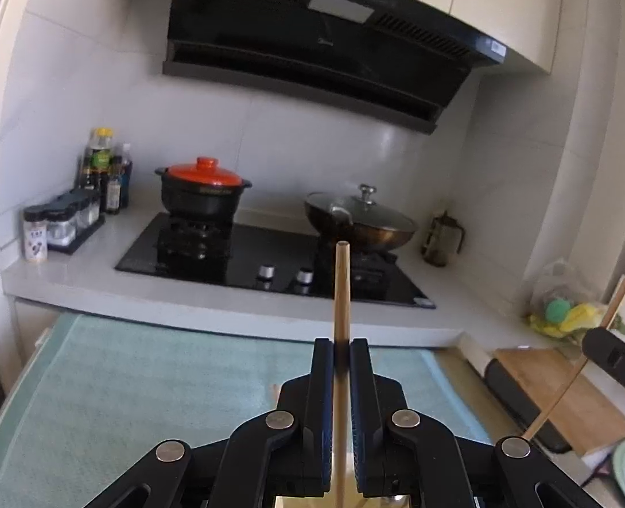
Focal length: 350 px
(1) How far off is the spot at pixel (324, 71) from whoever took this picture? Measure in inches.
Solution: About 36.2 in from the camera.
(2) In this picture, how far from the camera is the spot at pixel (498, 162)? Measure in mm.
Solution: Close to 1002 mm.
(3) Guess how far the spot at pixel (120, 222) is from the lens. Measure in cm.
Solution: 89.2 cm or so.
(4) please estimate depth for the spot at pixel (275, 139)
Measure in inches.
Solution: Maybe 43.1 in.
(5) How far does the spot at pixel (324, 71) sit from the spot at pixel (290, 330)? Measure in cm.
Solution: About 71.6 cm apart.
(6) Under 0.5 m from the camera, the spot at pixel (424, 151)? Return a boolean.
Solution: False
